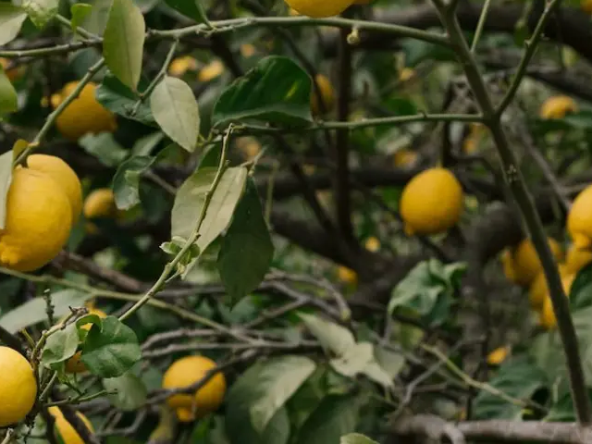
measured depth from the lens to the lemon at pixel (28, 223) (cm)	99
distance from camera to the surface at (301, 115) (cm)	104
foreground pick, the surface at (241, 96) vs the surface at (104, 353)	surface at (104, 353)
